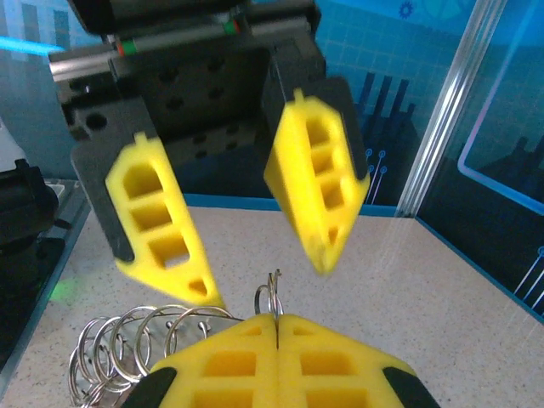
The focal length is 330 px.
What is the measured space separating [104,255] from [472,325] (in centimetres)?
54.8

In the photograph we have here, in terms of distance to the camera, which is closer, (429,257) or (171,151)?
(171,151)

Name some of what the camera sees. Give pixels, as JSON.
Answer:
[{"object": "keyring", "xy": [274, 296]}]

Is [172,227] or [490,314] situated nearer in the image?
[172,227]

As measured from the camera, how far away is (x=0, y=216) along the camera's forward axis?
0.307 m

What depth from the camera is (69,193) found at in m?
0.606

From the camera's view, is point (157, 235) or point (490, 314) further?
point (490, 314)

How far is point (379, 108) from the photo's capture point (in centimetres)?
73.8

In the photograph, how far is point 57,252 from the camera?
449 mm

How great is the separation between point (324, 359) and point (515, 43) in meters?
0.801

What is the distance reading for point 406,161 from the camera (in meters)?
0.816

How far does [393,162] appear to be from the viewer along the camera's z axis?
810mm

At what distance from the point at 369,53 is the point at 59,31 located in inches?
22.26

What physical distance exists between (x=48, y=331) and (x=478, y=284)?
656 millimetres

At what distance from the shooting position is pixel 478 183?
0.694 metres

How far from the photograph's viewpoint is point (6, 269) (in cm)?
34.8

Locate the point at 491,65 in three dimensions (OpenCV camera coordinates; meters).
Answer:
(0.449, -0.291, 0.677)

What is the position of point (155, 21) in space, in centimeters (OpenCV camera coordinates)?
(-4.0, -6.4, 11.3)
